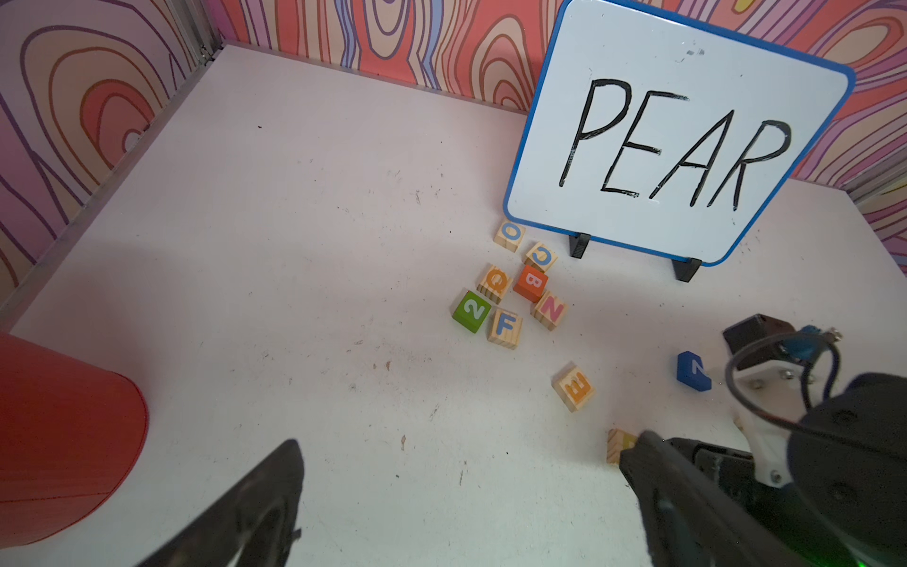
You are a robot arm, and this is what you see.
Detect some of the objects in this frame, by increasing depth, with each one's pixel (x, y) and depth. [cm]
1. wooden letter block: [574, 388], 31.0 cm
2. wooden letter block: [505, 330], 32.5 cm
3. wooden letter block: [471, 313], 32.6 cm
4. whiteboard: [650, 129], 33.3 cm
5. wooden letter block: [690, 372], 34.4 cm
6. wooden letter block: [550, 311], 34.6 cm
7. wooden letter block: [495, 284], 34.8 cm
8. wooden letter block: [531, 284], 35.7 cm
9. wooden letter block: [539, 256], 37.8 cm
10. wooden letter block: [509, 235], 38.3 cm

